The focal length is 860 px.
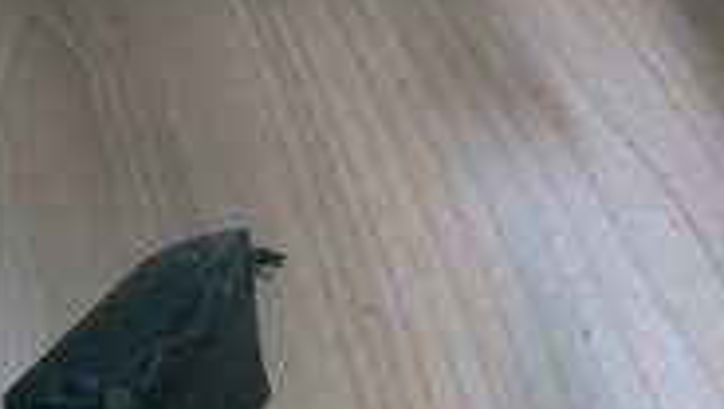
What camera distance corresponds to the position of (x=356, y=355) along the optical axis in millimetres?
180

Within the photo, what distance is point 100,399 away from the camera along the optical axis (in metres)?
0.07

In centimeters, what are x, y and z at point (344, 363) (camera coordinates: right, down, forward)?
(-0.3, 3.3, 17.9)

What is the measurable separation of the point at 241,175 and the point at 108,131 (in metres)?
0.04

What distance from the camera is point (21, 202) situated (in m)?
0.21

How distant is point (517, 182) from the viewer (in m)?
0.19

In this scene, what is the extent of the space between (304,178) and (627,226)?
75 mm

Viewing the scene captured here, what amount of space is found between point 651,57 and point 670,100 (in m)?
0.01

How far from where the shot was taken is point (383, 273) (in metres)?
0.19

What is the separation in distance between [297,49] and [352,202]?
49mm

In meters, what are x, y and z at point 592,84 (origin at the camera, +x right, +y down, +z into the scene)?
(0.056, -0.029, 0.203)

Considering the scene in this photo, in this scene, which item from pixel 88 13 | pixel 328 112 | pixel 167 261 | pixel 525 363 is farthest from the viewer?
pixel 88 13

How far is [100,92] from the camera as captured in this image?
0.747 ft

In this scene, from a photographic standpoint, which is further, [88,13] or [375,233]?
[88,13]

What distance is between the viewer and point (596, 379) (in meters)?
0.17

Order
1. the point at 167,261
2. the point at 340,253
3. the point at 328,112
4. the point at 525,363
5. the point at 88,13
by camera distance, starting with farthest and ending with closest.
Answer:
the point at 88,13 > the point at 328,112 > the point at 340,253 > the point at 525,363 > the point at 167,261

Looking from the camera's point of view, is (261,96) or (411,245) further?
(261,96)

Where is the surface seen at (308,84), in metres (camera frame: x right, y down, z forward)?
(-0.012, -0.030, 0.218)

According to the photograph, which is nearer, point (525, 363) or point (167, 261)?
point (167, 261)

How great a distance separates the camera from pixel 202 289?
3.36 inches

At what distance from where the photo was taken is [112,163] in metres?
0.22

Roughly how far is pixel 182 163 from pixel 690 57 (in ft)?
0.41

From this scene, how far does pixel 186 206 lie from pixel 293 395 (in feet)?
0.18
